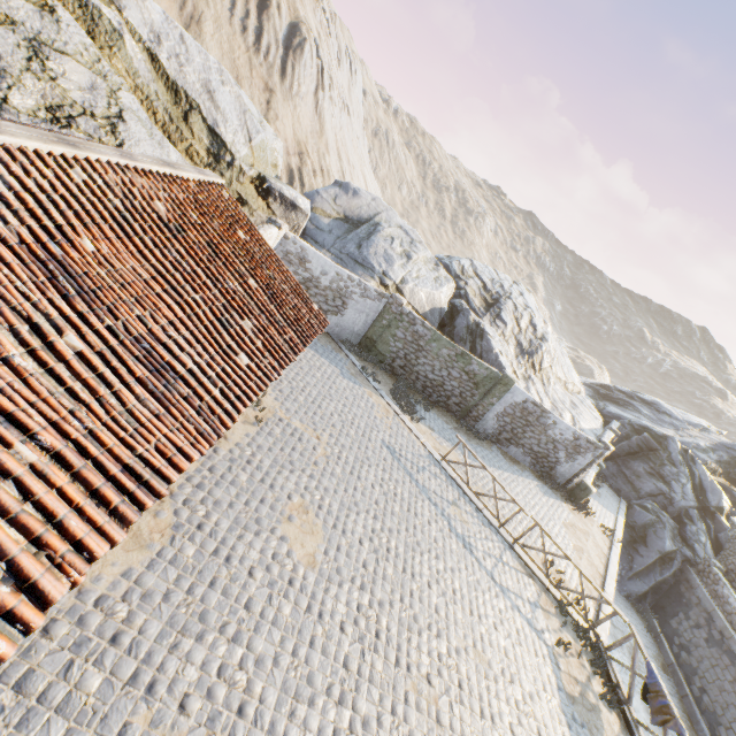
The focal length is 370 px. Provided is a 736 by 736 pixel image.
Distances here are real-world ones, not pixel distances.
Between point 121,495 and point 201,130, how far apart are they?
14.4 m

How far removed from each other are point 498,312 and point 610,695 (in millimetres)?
19176

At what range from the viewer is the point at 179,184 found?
23.2ft

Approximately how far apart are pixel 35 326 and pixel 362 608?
23.7 feet

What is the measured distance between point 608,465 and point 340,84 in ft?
174

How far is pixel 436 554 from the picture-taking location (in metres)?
9.84

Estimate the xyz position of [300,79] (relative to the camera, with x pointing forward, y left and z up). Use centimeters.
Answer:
(3459, 632, 2708)

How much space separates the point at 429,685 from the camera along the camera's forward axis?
695 cm

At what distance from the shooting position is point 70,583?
2740mm

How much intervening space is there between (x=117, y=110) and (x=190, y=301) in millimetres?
9143

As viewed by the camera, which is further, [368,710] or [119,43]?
[119,43]

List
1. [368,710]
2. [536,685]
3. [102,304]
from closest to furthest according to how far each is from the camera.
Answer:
[102,304]
[368,710]
[536,685]

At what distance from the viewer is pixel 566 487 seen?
18.7 m

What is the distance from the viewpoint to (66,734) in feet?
13.6

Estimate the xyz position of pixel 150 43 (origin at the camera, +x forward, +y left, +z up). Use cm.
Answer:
(1195, 708, 1055)

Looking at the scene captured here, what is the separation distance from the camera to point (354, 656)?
6.60 m

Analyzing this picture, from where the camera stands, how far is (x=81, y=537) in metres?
2.88

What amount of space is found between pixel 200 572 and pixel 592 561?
1507 cm

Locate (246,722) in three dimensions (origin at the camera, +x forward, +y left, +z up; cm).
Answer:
(508, 168, -490)

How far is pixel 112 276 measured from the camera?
455cm

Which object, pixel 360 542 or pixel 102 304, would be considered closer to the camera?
pixel 102 304

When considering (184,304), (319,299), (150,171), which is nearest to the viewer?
(184,304)

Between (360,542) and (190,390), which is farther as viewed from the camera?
(360,542)
